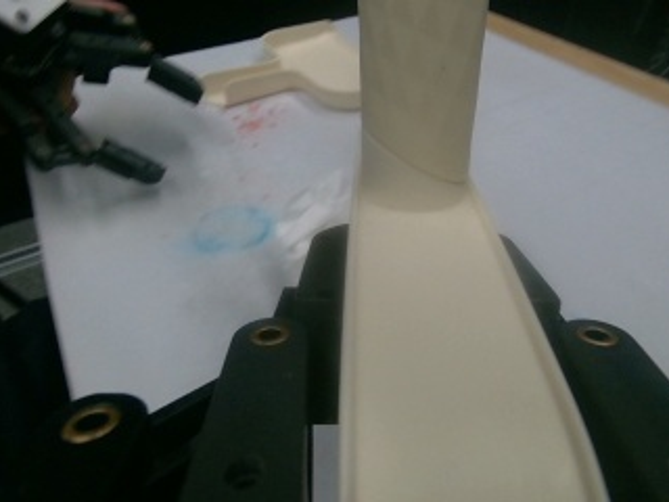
depth of the spot at pixel <254, 272>: 10.5 in
the spot at pixel <97, 262>–the spot at pixel <552, 398> distance: 11.0 in
depth of the spot at pixel <132, 86>: 17.6 in
the spot at pixel <97, 262> observed depth: 11.1 in
range to the spot at pixel <552, 398>: 2.4 in
